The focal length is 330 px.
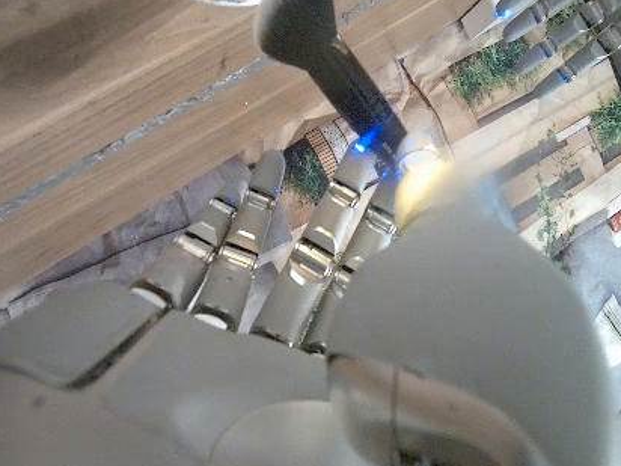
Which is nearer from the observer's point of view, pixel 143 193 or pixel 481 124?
pixel 143 193

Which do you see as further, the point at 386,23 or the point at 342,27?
the point at 386,23

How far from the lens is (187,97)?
0.905 feet

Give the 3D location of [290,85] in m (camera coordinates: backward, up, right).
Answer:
(-0.407, 0.161, -0.026)

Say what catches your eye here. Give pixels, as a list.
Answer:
- dark handle [350, 92]

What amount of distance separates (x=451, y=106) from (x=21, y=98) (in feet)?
2.171

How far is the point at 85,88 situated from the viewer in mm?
189

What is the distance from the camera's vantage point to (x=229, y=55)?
0.259 metres

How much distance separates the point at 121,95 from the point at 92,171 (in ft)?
0.322

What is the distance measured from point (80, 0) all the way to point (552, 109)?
2.807ft

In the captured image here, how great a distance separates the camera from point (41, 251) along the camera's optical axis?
0.373 metres

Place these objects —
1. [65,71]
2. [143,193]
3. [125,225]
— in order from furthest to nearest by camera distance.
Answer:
[125,225] > [143,193] > [65,71]

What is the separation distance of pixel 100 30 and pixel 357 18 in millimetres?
270

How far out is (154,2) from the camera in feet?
0.553

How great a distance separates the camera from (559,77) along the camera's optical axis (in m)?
0.305

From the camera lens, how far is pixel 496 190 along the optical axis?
0.673 meters

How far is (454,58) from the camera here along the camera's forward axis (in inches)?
27.03

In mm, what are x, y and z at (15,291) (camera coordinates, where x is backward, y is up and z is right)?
(-448, -77, -419)
